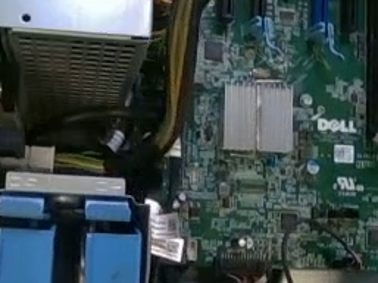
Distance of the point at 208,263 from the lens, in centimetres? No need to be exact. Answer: The point at 208,263 sits about 35 centimetres away.
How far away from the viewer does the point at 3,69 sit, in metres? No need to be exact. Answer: 0.24 metres or so.
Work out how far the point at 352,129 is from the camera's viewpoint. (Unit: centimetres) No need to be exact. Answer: 39 centimetres.
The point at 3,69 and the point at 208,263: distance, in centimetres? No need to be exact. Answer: About 18 centimetres apart.
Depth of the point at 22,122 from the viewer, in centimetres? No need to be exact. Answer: Approximately 27 centimetres.
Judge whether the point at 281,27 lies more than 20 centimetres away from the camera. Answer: Yes
